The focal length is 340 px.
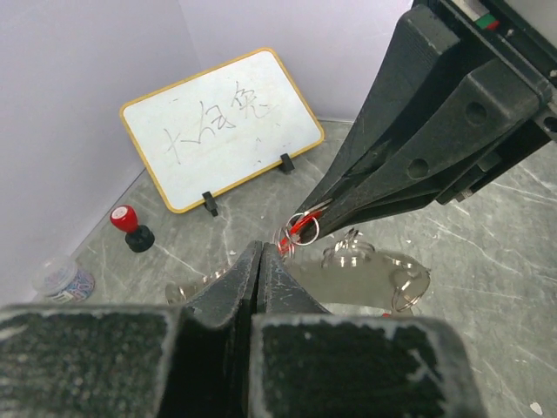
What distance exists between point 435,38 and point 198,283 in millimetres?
433

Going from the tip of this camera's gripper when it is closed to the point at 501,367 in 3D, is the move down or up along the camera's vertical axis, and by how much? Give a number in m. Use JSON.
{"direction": "down", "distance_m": 0.144}

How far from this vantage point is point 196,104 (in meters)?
0.59

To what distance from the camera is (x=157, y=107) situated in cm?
57.6

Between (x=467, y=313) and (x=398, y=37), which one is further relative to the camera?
(x=467, y=313)

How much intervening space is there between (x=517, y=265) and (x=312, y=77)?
0.49 meters

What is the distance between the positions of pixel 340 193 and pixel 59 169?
53.1 cm

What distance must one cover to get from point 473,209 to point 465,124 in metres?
0.43

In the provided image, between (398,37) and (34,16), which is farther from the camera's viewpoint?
(34,16)

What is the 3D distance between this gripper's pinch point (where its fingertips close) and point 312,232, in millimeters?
40

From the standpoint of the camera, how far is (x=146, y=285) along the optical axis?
0.49 metres

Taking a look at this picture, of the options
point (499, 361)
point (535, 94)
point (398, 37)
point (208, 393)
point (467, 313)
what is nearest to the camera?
point (208, 393)

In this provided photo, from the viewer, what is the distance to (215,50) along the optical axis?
73.2cm

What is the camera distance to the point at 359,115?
0.509ft

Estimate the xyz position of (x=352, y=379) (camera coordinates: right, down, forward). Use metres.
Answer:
(0.007, 0.015, 0.031)

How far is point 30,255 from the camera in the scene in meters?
0.52

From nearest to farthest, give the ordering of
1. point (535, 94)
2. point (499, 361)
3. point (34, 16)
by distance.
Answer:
point (535, 94)
point (499, 361)
point (34, 16)

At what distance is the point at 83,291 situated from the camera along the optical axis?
488mm

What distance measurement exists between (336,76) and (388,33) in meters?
0.12

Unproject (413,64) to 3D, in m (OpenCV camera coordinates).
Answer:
(0.050, -0.054, 0.123)

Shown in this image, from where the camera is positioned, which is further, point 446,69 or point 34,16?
point 34,16

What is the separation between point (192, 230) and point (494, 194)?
46.3cm

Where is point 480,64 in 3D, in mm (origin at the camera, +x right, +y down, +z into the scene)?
(69, -50, 114)

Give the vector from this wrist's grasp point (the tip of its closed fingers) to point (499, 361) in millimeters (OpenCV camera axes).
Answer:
(232, 139, 204)

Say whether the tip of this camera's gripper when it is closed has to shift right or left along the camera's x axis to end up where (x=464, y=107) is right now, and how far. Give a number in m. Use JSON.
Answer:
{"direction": "right", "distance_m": 0.062}

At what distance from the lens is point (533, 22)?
0.11 m

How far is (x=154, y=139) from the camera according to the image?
1.848ft
